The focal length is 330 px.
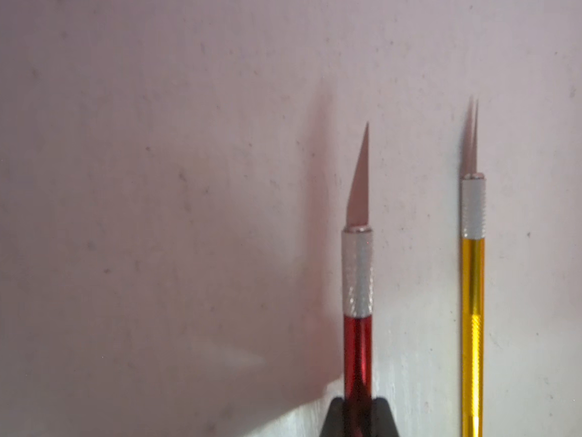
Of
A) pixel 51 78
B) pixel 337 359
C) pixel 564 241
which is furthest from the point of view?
pixel 564 241

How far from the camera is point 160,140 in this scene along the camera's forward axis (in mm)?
81

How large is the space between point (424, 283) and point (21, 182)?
0.105 metres

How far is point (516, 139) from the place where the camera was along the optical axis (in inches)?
4.50

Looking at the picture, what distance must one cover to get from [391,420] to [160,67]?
92 millimetres

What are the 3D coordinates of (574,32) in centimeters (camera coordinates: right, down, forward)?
(11.5, -7.1, 11.9)

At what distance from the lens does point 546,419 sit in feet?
0.465

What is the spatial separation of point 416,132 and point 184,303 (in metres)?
0.079

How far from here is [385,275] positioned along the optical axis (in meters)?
0.103

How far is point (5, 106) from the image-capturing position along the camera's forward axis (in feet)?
0.241

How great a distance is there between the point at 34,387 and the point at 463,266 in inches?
4.71

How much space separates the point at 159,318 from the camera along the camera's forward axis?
8.5 centimetres

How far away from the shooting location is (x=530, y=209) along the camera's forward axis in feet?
0.398

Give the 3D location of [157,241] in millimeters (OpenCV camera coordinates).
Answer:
(-29, 5, 83)

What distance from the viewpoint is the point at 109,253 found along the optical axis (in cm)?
8.1

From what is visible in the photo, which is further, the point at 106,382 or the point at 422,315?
the point at 422,315

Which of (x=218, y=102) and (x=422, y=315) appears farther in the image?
(x=422, y=315)

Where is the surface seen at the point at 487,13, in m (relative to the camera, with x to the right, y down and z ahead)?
(0.066, -0.065, 0.104)

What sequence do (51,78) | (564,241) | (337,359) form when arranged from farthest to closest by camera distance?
(564,241)
(337,359)
(51,78)

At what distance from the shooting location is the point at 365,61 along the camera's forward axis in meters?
0.092

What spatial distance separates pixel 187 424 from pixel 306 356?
0.034 meters

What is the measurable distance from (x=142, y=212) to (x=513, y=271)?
131 mm

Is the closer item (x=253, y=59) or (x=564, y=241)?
(x=253, y=59)
